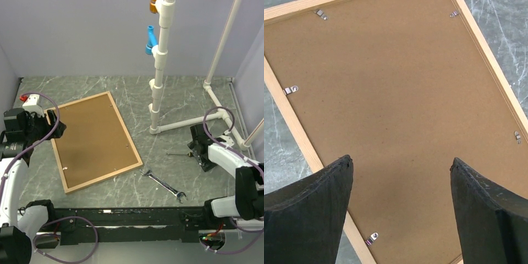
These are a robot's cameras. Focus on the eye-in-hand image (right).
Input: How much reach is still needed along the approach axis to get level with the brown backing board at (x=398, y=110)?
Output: Estimated 16.5 centimetres.
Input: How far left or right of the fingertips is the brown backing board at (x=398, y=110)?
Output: For the brown backing board at (x=398, y=110): 1.3 centimetres left.
